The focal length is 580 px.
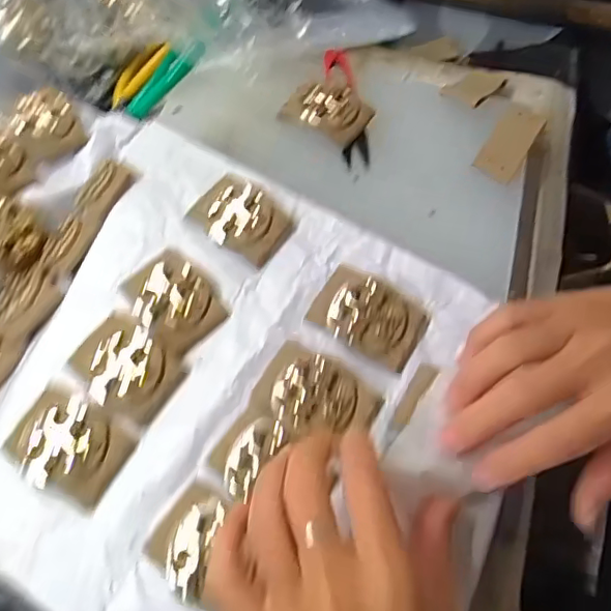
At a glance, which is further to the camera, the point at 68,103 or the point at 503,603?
the point at 68,103

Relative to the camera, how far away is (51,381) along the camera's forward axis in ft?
1.109

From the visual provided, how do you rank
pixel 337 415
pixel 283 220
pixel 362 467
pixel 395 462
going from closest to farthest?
pixel 362 467 < pixel 395 462 < pixel 337 415 < pixel 283 220

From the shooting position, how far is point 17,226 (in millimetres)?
399

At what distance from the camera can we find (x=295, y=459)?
26.7cm

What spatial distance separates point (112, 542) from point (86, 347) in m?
0.102

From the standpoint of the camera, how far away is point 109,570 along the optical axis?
1.016 ft

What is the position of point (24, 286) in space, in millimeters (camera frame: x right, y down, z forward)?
(-182, -15, 383)

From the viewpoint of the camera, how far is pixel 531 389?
27.3cm

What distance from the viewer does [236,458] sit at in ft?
1.039

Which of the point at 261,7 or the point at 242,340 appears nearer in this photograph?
the point at 242,340

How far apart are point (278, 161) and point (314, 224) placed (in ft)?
0.188

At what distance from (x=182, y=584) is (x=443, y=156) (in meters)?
0.287

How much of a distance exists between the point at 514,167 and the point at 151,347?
256 mm

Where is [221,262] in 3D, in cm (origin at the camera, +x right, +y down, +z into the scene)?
(-5.3, -2.9, 36.5)

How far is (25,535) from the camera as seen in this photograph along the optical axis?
31.7 cm

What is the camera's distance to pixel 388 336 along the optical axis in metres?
0.333

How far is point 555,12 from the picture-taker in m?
0.466

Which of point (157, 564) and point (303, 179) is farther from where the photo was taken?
point (303, 179)

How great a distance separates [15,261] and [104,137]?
0.109 meters

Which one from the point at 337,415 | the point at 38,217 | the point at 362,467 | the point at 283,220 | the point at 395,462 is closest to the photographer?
the point at 362,467

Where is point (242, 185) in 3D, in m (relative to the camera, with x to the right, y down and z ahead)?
(-0.041, -0.080, 0.374)

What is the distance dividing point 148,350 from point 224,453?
70 millimetres
